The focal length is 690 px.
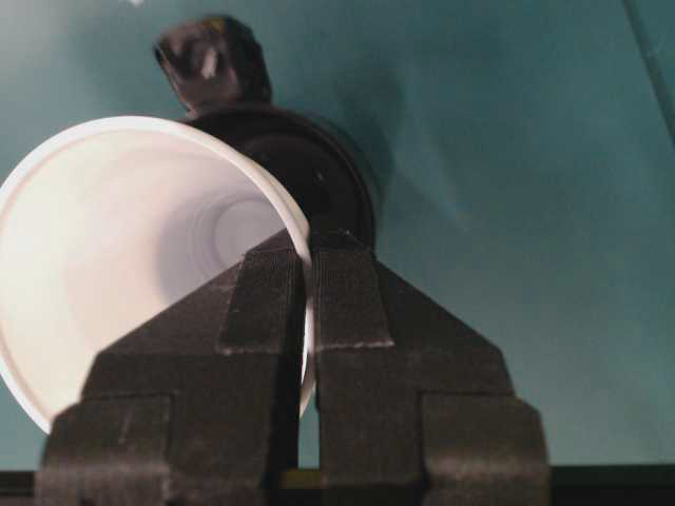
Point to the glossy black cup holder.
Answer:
(336, 180)

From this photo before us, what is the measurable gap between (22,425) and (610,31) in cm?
27.4

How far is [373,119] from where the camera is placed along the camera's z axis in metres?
0.25

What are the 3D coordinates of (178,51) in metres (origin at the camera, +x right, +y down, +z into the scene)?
(-0.042, -0.057, 0.185)

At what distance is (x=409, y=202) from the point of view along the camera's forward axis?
253 millimetres

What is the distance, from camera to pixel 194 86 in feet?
0.62

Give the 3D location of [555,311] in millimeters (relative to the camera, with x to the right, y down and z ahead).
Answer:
(83, 18, 256)

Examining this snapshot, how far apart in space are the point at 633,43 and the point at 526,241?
7.7 centimetres

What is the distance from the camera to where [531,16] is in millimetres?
237

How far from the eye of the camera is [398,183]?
0.25m

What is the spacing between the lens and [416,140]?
0.25 metres

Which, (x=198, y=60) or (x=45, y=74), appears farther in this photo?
(x=45, y=74)

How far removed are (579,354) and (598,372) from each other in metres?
0.01

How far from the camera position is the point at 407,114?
0.25 m

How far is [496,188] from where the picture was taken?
0.818 ft

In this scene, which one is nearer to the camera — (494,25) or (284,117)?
(284,117)

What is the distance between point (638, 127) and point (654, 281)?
0.06m
